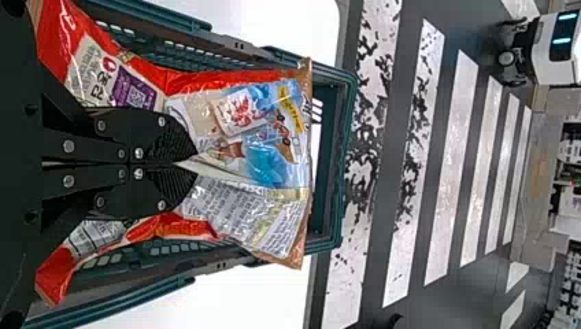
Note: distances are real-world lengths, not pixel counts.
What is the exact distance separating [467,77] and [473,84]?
0.169 m

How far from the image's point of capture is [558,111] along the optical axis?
4.995 meters

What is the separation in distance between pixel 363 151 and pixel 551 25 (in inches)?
112.70

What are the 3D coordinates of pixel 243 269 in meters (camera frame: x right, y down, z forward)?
(-0.075, 0.168, 0.467)

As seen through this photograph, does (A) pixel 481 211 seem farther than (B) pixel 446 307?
Yes

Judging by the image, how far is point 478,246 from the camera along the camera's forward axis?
382.7 centimetres

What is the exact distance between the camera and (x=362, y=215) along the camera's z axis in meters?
1.984

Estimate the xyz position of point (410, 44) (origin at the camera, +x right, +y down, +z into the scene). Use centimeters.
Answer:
(86.1, -85.4, 212.7)

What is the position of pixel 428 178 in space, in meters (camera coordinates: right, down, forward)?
(1.203, 0.138, 2.592)

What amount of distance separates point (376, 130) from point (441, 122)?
3.391 feet

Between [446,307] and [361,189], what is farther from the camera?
[446,307]

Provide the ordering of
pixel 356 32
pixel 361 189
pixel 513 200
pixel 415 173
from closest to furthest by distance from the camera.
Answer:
pixel 356 32 < pixel 361 189 < pixel 415 173 < pixel 513 200

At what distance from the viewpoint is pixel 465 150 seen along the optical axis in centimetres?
309.5

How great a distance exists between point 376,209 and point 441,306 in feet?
6.519

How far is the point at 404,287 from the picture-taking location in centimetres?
255.4

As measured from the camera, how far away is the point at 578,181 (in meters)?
6.743

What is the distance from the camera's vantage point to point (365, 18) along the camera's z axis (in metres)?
1.756

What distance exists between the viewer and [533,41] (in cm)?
313.7

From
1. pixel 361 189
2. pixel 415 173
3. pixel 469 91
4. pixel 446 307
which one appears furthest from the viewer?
pixel 446 307

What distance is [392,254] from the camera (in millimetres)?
2324

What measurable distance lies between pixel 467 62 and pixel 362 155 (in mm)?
1841

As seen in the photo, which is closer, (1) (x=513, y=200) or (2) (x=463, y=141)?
(2) (x=463, y=141)

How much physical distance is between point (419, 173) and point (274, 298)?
2.250 meters
